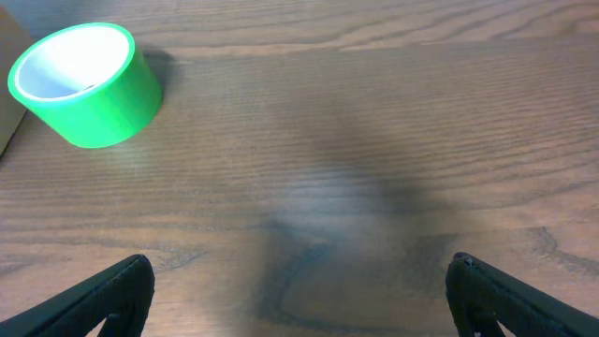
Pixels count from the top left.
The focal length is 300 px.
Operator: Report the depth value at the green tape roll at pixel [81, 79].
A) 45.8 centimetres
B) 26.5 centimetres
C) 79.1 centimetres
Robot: B
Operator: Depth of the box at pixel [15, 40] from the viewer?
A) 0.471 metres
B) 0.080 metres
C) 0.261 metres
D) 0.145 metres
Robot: C
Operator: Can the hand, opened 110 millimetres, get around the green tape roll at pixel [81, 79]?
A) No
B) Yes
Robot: B
